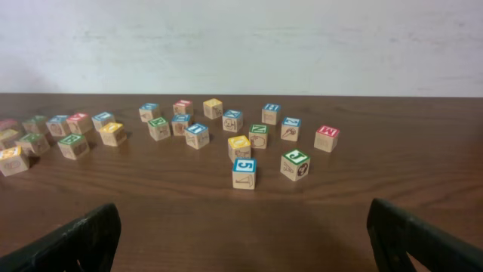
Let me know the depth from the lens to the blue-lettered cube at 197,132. From the lens, the blue-lettered cube at 197,132 is about 0.411 m away.
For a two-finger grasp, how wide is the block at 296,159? The estimated width of the block at 296,159 is 0.044 m.
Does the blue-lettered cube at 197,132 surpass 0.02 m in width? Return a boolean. True
